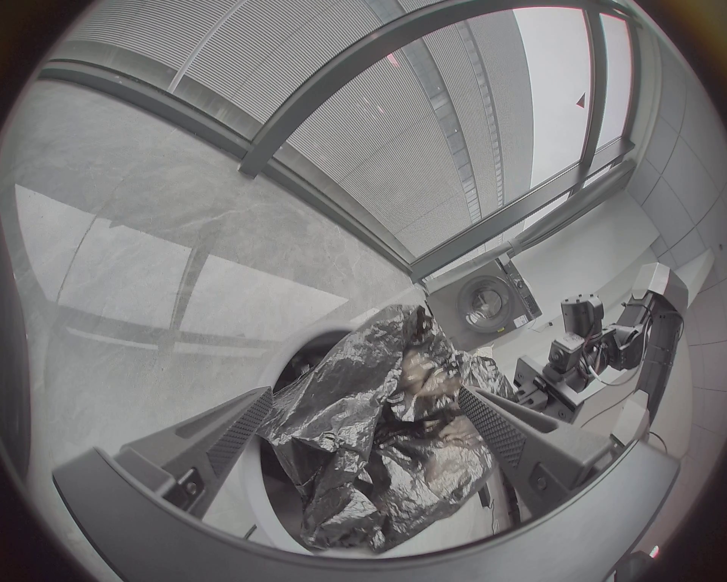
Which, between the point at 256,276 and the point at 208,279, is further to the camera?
the point at 256,276

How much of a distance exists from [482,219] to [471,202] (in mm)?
214

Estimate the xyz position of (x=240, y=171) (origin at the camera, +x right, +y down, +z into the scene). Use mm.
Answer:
(-382, -372, 487)

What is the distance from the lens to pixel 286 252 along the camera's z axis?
50.7 cm

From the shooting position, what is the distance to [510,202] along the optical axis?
1.15 metres

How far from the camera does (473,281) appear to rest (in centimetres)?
144.5

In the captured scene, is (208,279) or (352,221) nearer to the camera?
(208,279)

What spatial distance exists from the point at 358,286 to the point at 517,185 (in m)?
1.35

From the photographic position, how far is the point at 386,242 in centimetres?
123.5

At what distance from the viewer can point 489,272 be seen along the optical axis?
1382 millimetres

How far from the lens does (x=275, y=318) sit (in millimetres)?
390

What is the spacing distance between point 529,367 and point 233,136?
909mm

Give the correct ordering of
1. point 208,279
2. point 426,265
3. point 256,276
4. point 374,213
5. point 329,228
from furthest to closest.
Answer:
1. point 426,265
2. point 374,213
3. point 329,228
4. point 256,276
5. point 208,279

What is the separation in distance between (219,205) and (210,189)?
2.18 inches

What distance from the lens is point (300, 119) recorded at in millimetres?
426

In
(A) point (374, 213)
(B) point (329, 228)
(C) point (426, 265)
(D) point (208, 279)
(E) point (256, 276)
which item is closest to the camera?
(D) point (208, 279)

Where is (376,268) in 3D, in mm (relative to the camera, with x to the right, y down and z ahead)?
(66, -124, 1020)

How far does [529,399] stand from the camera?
159mm

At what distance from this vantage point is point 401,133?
0.66m

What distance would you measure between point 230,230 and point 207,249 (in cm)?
8.5

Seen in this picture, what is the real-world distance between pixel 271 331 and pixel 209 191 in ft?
1.22

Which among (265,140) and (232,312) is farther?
(265,140)

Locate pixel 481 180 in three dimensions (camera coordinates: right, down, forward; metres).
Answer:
(0.704, -0.667, 0.970)
